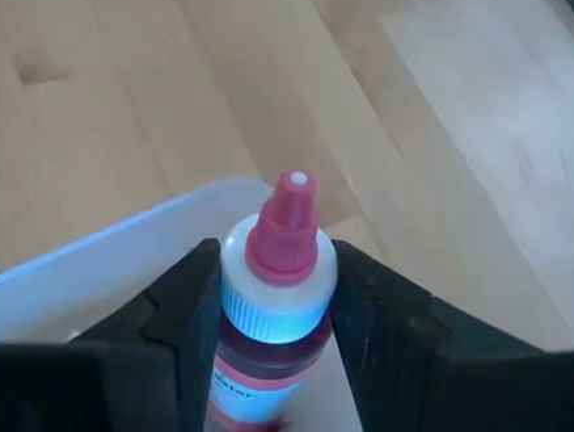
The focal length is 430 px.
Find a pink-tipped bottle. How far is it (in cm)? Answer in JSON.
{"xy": [278, 250], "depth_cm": 9.0}
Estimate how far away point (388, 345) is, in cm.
7.2
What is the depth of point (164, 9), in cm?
23.9
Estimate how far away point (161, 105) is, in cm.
21.4
